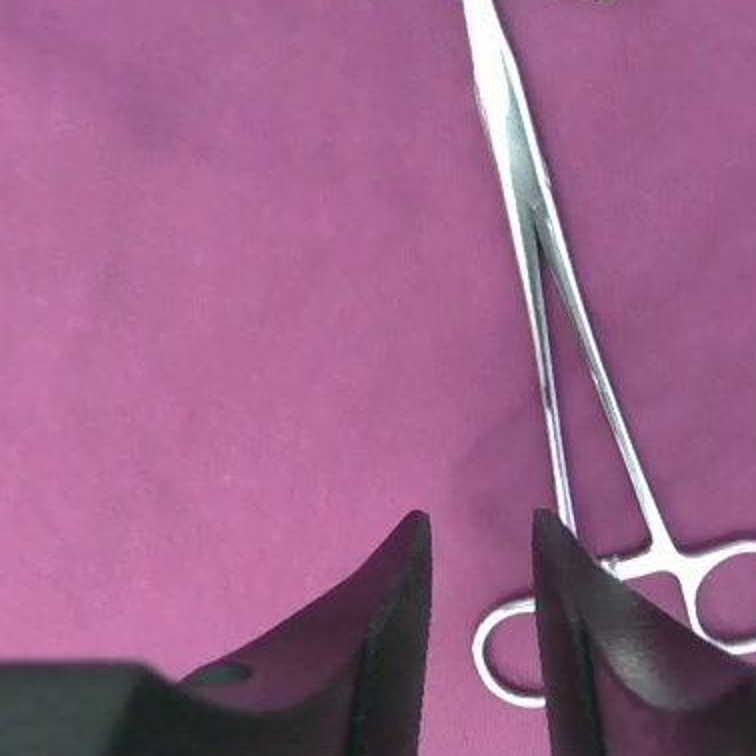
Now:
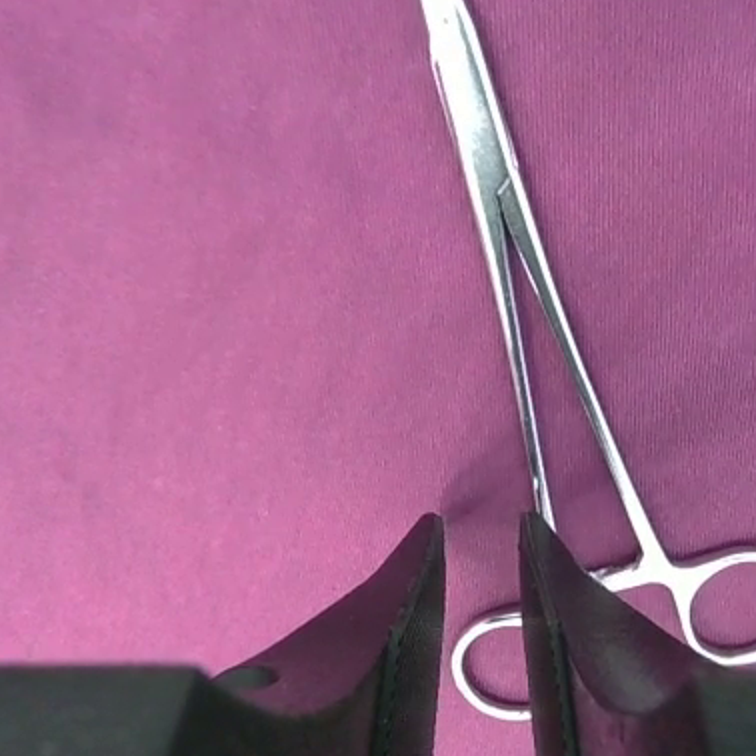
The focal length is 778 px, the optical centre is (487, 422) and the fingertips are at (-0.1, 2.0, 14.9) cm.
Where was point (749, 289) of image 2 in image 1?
out of view
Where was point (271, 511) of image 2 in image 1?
[328, 503]
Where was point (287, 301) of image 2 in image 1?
[350, 307]
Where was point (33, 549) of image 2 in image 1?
[109, 542]
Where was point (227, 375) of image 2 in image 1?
[293, 376]
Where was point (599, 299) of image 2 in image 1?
[623, 302]
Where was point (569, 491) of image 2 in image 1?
[587, 485]
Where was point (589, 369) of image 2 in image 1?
[609, 369]
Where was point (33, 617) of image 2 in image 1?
[104, 609]
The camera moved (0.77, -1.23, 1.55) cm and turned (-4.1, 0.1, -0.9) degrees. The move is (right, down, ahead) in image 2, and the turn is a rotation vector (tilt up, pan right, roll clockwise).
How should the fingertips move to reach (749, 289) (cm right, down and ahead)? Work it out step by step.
Same point in image 1: out of view, so can't triangulate
Depth ≈ 13.3 cm
Right of the camera = (x − centre x) × depth ÷ focal length = (749 − 487) × 13.3 ÷ 778 = 4.5 cm
Down from the camera = (y − centre y) × depth ÷ focal length = (289 − 422) × 13.3 ÷ 778 = -2.3 cm
From the fingertips = (right, down, depth) − fingertips = (4.5, -2.3, 13.3) − (-0.1, 2.0, 14.9) = (4.6, -4.3, -1.6) cm
Between the fingers? no
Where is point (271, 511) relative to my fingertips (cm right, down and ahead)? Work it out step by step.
Same point in image 1: (328, 503)
Lens distortion: small
Without the rotation = (328, 503) rotated by (4.1, -0.1, 0.9) degrees = (327, 445)
Disparity in y = 445 − 511 = -66 px
Pixels from centre = 445 − 422 = 23 px
Depth = (focal length × move down − pixels from centre × move ahead) ÷ disparity = (778 × (-1.23) − 23 × 1.55) ÷ (-66) = (-956.94 − 35.65) ÷ (-66) = -992.59 ÷ (-66) = 15.0 cm
Right of the camera = (x − centre x) × depth ÷ focal length = (271 − 487) × 15.0 ÷ 778 = -4.2 cm
Down from the camera = (y − centre y) × depth ÷ focal length = (511 − 422) × 15.0 ÷ 778 = 1.7 cm
From the fingertips = (right, down, depth) − fingertips = (-4.2, 1.7, 15.0) − (-0.1, 2.0, 14.9) = (-4.1, -0.3, 0.1) cm
Between the fingers? maybe
